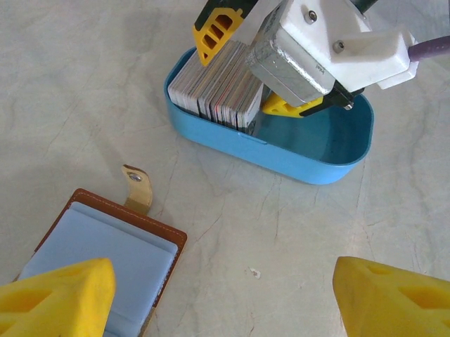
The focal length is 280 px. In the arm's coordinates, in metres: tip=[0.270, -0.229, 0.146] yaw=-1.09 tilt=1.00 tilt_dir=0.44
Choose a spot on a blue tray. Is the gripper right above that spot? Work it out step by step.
Blue tray: at (314, 149)
Where the gripper would land: (213, 307)
Gap right in the picture ≈ 0.099 m
Gap up in the picture ≈ 0.140 m
Picture right, in the arm's axes = (cos(yaw), sin(yaw)) = (cos(-1.09), sin(-1.09)) = (0.462, -0.887)
Picture up, in the arm's axes = (-sin(yaw), cos(yaw)) = (0.887, 0.462)
Move = gap right × picture right + gap up × picture up = 0.099 × (0.462, -0.887) + 0.140 × (0.887, 0.462) = (0.170, -0.023) m
Target = tip + move = (0.270, -0.229) + (0.170, -0.023) = (0.440, -0.252) m
Length of the move = √(0.170² + (-0.023)²) = 0.172 m
Lined up (within 0.02 m)? 0.172 ≥ 0.02, so no
